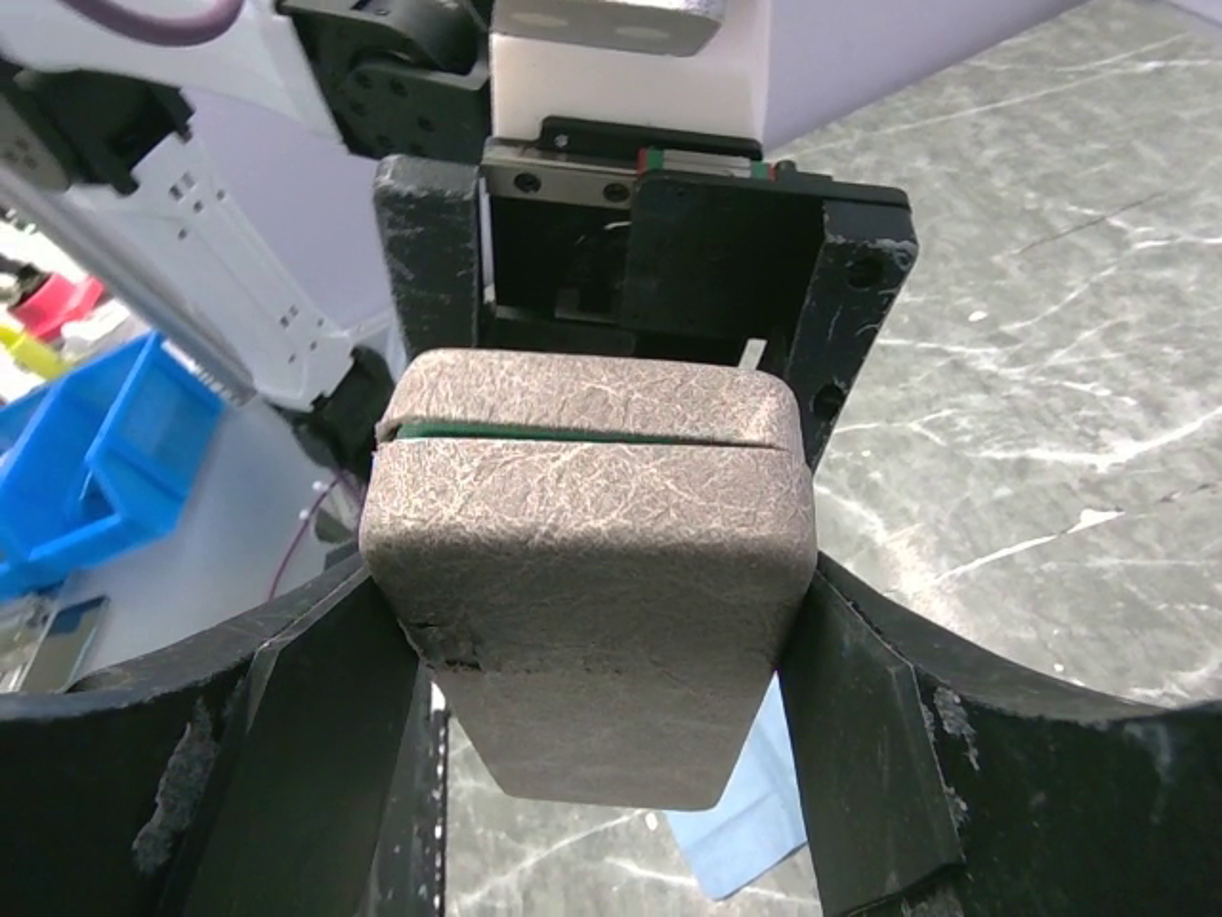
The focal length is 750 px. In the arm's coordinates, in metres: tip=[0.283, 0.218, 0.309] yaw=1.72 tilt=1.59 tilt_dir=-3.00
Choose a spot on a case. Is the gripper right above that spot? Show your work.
Case: at (592, 574)
Where the gripper would land: (598, 547)
Gap right in the image ≈ 0.015 m
Gap up in the image ≈ -0.028 m
Image right, in the arm's axes = (cos(yaw), sin(yaw)) = (cos(1.72), sin(1.72)) = (-0.149, 0.989)
Image up, in the arm's axes = (-sin(yaw), cos(yaw)) = (-0.989, -0.149)
Move = gap right × image right + gap up × image up = 0.015 × (-0.149, 0.989) + (-0.028) × (-0.989, -0.149) = (0.025, 0.019) m
Goal = tip + move = (0.283, 0.218) + (0.025, 0.019) = (0.308, 0.237) m
Length of the move = √(0.025² + 0.019²) = 0.031 m
Lined up (within 0.02 m)? 0.031 ≥ 0.02, so no
